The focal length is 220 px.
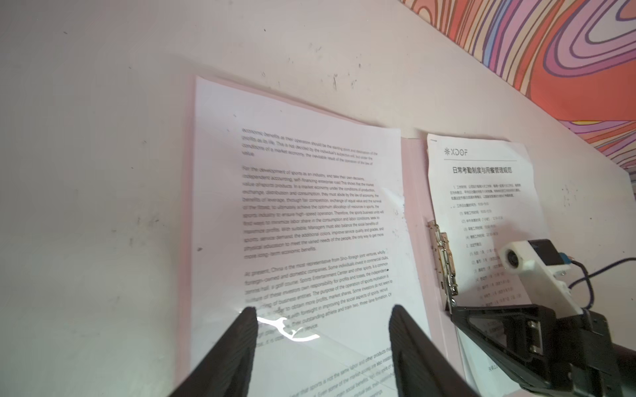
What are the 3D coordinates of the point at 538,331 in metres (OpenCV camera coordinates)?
(0.217, 0.127, 0.220)

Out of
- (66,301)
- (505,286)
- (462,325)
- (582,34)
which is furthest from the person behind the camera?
(582,34)

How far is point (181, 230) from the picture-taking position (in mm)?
179

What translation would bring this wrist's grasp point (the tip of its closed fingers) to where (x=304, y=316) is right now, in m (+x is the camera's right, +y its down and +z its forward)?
(-0.013, 0.050, 0.105)

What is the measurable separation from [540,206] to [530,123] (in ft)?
0.535

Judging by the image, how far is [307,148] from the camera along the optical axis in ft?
0.780

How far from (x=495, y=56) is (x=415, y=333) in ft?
1.857

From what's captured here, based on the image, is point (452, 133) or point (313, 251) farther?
point (452, 133)

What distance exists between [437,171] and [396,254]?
0.132 meters

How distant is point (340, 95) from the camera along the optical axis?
10.72 inches

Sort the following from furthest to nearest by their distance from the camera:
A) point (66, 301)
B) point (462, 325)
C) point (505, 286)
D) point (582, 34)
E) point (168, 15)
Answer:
1. point (582, 34)
2. point (505, 286)
3. point (462, 325)
4. point (168, 15)
5. point (66, 301)

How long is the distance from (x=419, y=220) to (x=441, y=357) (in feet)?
0.729

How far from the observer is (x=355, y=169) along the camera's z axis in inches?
10.02

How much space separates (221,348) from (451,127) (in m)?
0.382

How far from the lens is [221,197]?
196 mm

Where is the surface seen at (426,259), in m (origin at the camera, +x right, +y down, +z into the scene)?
(0.125, 0.071, 0.262)

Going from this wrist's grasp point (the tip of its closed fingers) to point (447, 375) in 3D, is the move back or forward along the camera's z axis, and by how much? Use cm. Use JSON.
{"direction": "back", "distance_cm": 3.3}

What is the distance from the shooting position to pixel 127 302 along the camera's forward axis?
0.158 metres

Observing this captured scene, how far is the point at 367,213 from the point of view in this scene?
0.810 feet

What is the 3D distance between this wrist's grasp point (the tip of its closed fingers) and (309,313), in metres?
0.118

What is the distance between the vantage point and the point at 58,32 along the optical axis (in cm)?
18.0

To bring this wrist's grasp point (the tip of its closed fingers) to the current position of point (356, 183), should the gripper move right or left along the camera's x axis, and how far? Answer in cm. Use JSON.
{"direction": "right", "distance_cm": 4.3}

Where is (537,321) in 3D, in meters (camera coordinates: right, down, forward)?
(0.218, 0.118, 0.222)

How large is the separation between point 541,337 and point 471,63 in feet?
1.331

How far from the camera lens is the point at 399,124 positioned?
0.980 ft

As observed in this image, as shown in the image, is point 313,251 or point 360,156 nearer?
point 313,251

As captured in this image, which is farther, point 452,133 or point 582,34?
point 582,34
